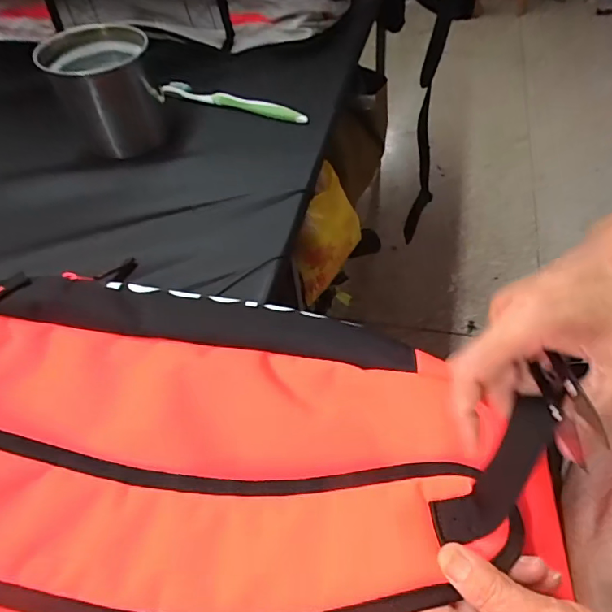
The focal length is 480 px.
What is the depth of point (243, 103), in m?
0.55
